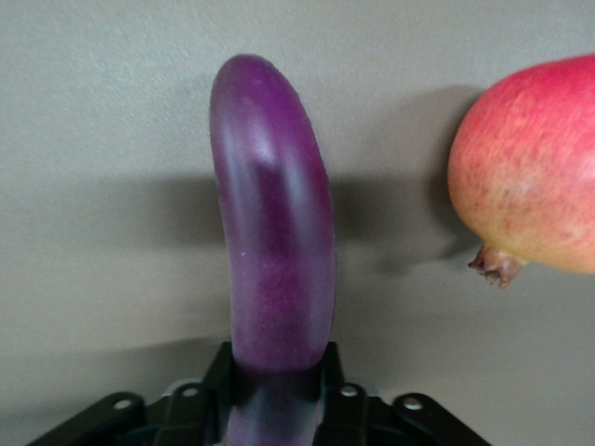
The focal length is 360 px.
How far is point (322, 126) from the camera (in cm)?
14.7
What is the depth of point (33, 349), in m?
0.147
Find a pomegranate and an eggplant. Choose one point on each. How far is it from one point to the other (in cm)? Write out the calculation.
Pomegranate: pixel (530, 177), depth ≈ 11.3 cm
Eggplant: pixel (273, 233), depth ≈ 11.3 cm
Gap across the image ≈ 8.3 cm
Depth gap = 11.3 - 11.3 = 0.0 cm
Distance = √(gap across the image² + depth gap²) = √(8.3² + 0.0²) = 8.3 cm
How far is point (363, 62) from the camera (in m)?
0.145
